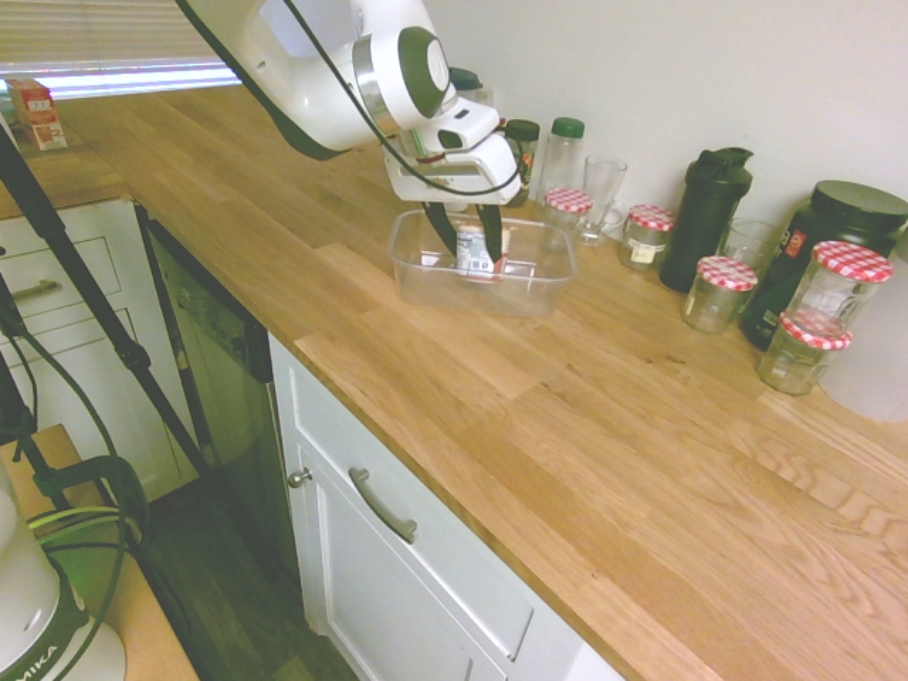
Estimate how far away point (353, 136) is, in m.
0.574
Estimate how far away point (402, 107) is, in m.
0.541
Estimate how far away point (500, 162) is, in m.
0.643
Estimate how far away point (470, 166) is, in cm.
66.7
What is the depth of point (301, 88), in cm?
54.5
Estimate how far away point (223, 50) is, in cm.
46.1
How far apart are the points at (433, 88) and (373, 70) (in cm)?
5.9
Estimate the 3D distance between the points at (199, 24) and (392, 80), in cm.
16.6
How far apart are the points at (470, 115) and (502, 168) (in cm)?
6.8
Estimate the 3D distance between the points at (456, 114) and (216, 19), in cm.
28.4
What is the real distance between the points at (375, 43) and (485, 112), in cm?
15.7
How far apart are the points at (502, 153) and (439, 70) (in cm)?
12.5
